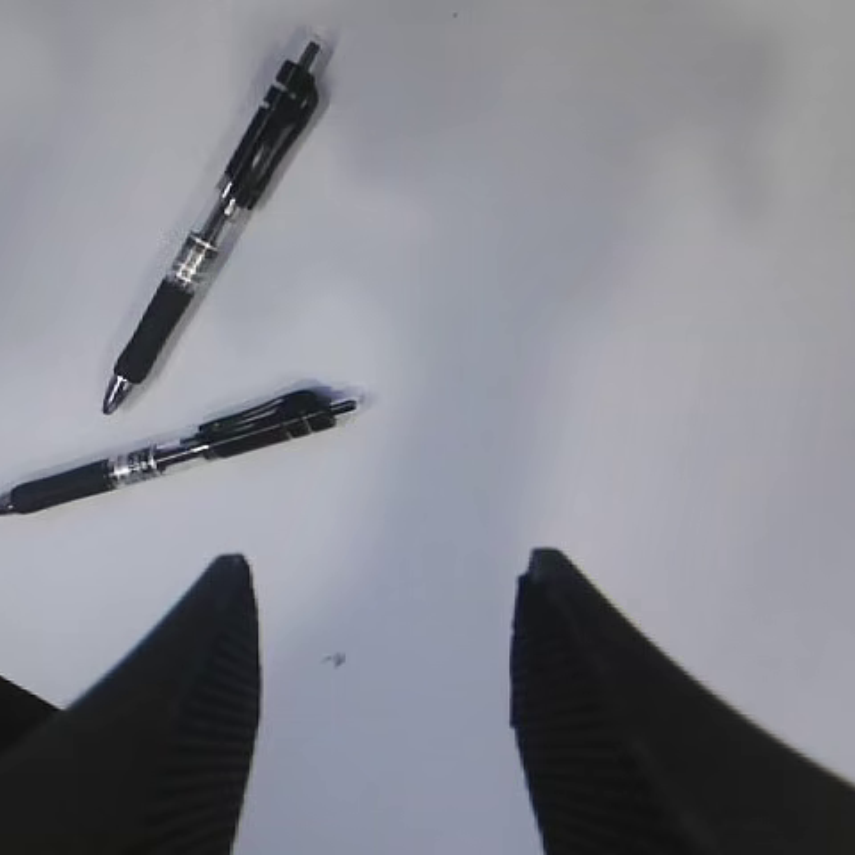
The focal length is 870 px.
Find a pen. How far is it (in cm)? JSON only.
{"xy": [287, 107], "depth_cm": 28.9}
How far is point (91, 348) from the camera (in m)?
0.32
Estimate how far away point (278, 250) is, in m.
0.31
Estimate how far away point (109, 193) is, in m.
0.31
